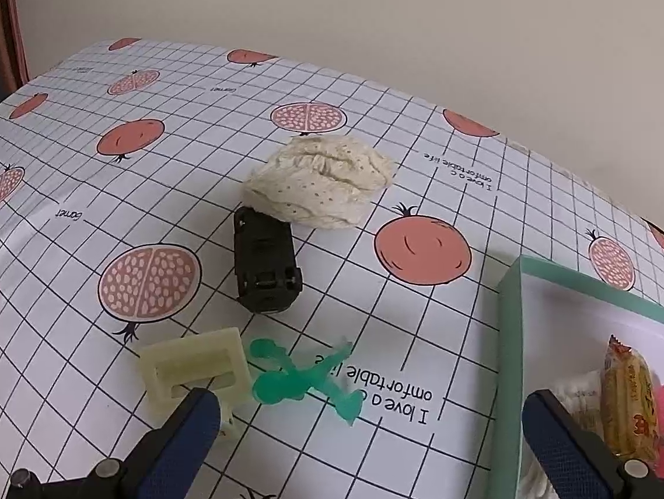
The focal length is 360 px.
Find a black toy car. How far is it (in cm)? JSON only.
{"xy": [266, 268], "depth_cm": 18.5}
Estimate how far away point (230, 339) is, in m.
0.15
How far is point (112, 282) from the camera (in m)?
0.19
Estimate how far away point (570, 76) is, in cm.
30.3
